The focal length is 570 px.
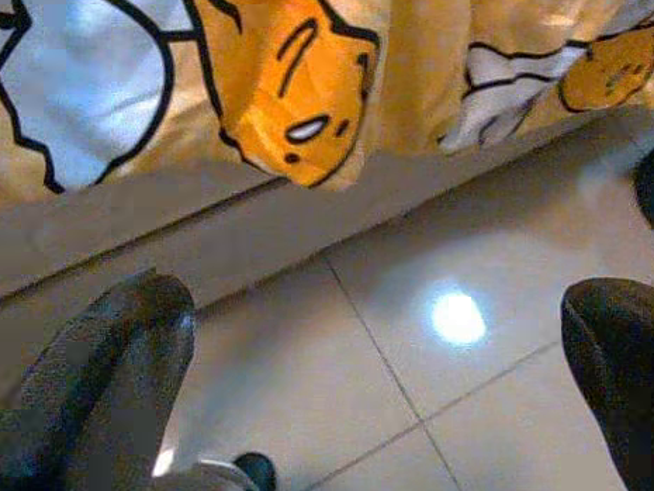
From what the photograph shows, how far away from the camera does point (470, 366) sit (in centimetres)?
71.1

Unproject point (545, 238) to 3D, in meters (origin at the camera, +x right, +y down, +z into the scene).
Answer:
(0.309, -0.009, 0.803)

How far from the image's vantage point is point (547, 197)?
32.30 inches

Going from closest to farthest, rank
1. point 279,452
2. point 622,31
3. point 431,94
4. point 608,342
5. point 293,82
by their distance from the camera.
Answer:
point 608,342 → point 293,82 → point 431,94 → point 622,31 → point 279,452

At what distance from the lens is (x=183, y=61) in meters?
0.316

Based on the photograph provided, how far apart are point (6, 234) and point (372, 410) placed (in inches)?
17.59

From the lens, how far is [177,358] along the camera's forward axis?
9.3 cm

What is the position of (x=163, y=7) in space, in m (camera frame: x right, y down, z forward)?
(-0.084, -0.122, 0.293)

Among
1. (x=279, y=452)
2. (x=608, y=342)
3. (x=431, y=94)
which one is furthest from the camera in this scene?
(x=279, y=452)

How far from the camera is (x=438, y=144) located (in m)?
0.496

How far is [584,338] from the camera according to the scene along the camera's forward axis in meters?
0.094

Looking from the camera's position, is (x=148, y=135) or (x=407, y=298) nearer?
(x=148, y=135)

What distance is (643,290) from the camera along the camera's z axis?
87 mm

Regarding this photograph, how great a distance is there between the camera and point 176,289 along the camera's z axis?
0.097m

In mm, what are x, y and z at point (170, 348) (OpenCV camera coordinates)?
(-24, 16, 88)

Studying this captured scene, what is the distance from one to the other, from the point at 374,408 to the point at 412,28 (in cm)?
46.6

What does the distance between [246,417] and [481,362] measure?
0.297m

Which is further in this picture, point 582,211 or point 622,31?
point 582,211

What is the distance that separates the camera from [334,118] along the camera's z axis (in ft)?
1.128

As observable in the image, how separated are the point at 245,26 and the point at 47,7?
0.326 feet

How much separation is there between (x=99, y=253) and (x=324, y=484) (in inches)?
14.37

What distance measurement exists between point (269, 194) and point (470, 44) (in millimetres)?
216

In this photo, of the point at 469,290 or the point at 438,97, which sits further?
the point at 469,290
